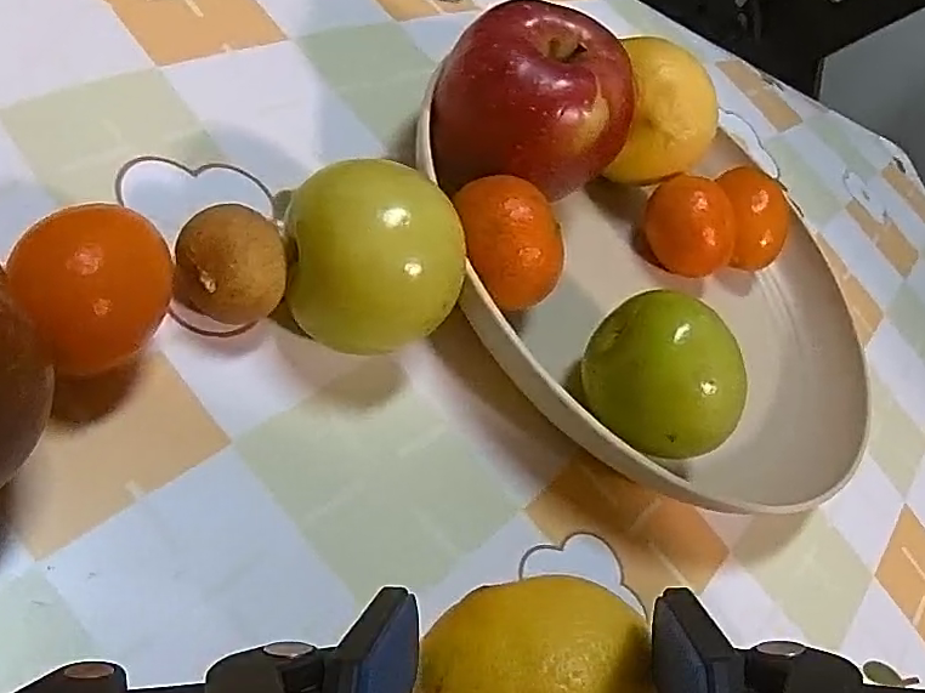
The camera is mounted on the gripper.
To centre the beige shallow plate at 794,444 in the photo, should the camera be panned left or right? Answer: right
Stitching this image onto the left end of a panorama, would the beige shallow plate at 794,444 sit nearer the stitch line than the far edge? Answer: yes
